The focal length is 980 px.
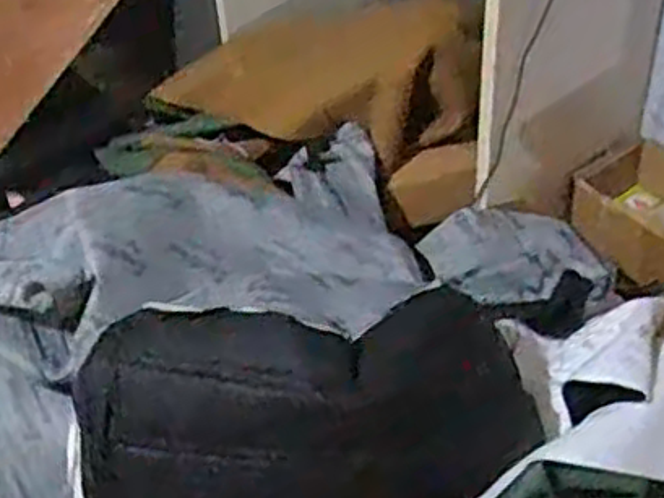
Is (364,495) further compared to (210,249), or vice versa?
(210,249)

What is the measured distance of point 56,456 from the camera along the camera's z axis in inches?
38.68

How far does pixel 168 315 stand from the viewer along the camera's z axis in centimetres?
89.1

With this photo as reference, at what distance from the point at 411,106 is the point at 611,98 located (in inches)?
10.05

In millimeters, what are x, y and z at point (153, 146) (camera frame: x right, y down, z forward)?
(-241, -138, 1343)

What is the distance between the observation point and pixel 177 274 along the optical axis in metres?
1.06

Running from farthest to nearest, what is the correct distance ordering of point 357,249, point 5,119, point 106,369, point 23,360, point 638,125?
point 5,119 → point 638,125 → point 357,249 → point 23,360 → point 106,369

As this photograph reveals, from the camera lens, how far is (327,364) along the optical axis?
89.7 centimetres

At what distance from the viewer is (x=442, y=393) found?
0.92 meters

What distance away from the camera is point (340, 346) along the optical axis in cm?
88.9

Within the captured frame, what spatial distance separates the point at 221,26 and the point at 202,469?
2.180ft

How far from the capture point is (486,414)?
91.9 cm

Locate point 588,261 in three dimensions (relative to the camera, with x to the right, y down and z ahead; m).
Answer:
(0.274, 0.014, 1.042)

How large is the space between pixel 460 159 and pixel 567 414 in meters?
0.34

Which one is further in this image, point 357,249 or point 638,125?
point 638,125

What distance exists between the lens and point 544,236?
1.04 meters

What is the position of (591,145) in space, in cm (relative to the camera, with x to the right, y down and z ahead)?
(33.1, -13.2, 124.5)

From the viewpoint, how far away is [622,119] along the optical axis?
1212 millimetres

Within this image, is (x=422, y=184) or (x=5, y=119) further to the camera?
(x=5, y=119)

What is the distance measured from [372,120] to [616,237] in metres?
0.32

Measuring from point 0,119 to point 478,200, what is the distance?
2.186 feet

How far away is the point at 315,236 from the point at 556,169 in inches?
14.48

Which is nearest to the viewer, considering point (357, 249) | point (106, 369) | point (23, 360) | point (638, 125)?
point (106, 369)
